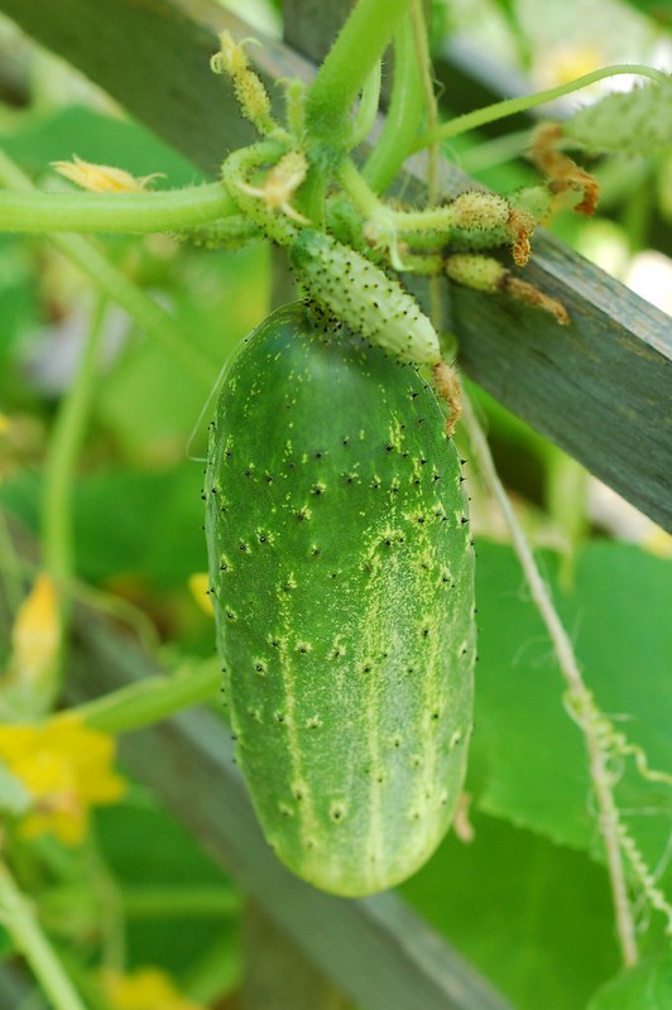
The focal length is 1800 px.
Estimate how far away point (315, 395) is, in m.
0.330
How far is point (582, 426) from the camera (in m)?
0.361
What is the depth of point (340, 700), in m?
0.353
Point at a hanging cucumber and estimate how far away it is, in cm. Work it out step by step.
Location: (342, 602)
Edge pixels: (302, 304), (368, 890)
Apparent size = sqrt((368 - 302)^2 + (890 - 304)^2) = 590 px
Actual size ≈ 11.3 cm
Distance from the camera = focal length * actual size / apparent size = 1800 * 11.3 / 590 = 34.5 cm
